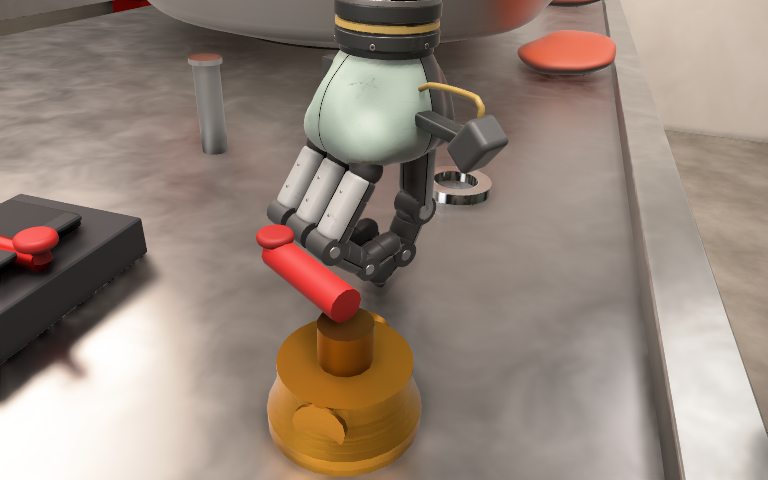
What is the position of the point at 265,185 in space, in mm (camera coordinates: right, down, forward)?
(-112, -51, 549)

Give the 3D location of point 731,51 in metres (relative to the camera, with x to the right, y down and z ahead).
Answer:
(1.878, -1.018, 3.141)

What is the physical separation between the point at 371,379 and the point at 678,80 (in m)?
3.571

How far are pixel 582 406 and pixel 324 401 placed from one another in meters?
0.148

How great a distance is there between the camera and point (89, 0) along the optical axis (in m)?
1.724

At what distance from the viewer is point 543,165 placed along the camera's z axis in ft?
2.035

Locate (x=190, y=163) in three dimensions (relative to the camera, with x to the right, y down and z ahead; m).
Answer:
(-0.195, -0.077, 0.586)

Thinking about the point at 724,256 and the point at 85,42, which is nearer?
the point at 85,42

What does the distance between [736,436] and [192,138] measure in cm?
57.0

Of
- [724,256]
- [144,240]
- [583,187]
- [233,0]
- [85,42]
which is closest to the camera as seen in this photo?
[144,240]

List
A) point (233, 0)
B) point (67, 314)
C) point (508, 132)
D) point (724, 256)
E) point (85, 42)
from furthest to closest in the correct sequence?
point (724, 256), point (85, 42), point (233, 0), point (508, 132), point (67, 314)

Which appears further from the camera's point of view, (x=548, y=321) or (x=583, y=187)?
(x=583, y=187)

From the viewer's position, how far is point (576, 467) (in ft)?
0.932

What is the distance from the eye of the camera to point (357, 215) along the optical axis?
1.077ft

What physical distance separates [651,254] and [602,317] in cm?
7.4

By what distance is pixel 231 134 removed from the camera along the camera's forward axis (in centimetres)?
66.3

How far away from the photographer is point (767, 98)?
3194 millimetres

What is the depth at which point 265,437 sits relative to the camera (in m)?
0.292

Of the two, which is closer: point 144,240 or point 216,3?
point 144,240

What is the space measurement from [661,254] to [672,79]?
10.920ft

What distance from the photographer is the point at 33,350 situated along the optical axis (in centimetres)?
34.0

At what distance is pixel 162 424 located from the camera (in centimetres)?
29.7

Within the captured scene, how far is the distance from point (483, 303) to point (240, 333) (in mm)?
163
